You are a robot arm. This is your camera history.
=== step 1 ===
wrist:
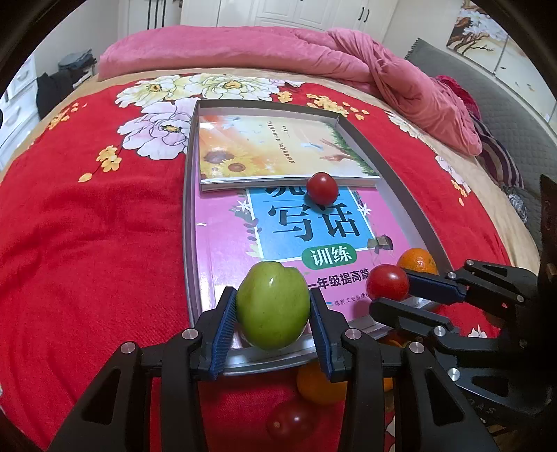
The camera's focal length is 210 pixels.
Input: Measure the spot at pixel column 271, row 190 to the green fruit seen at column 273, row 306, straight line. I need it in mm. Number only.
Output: 125
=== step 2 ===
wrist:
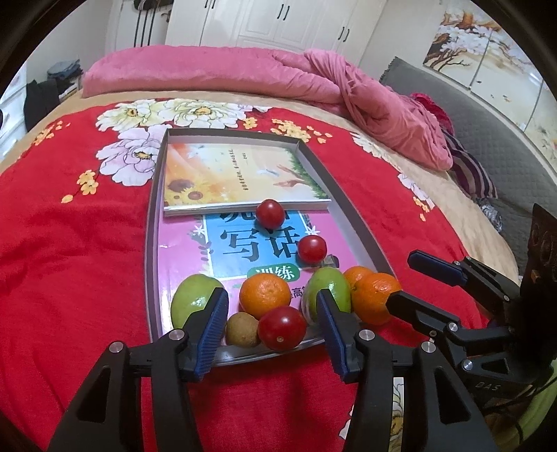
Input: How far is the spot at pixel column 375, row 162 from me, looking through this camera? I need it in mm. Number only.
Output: 420
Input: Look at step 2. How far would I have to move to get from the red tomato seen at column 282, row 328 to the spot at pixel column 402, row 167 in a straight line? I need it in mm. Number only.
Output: 603
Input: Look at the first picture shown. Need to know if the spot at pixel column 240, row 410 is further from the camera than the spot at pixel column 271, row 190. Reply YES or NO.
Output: NO
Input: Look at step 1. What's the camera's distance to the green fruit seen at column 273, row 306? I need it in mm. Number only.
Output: 96
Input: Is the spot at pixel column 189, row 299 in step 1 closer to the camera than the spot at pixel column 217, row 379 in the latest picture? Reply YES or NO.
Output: YES
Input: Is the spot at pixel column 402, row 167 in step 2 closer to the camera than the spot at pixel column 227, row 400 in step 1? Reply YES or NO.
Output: NO
